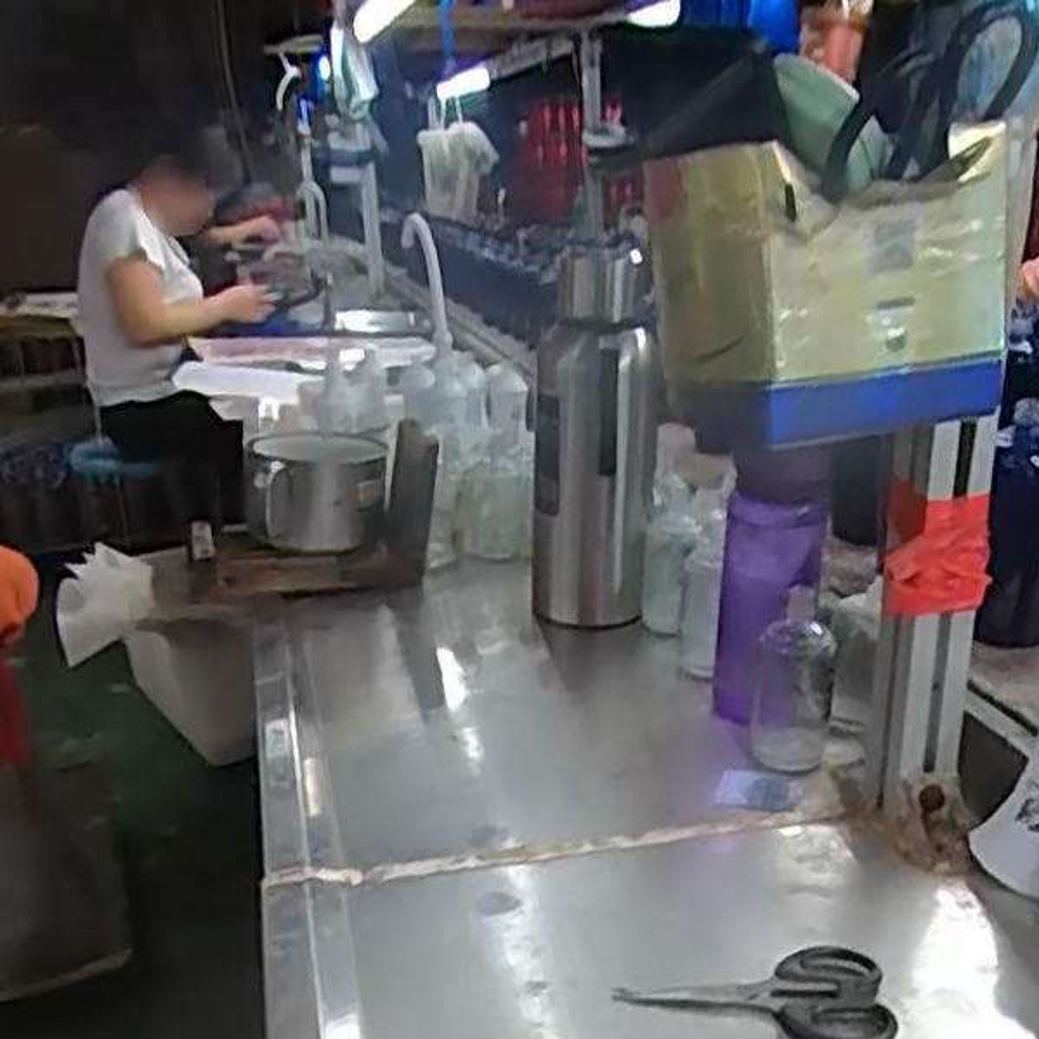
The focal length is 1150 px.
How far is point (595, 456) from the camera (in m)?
0.946
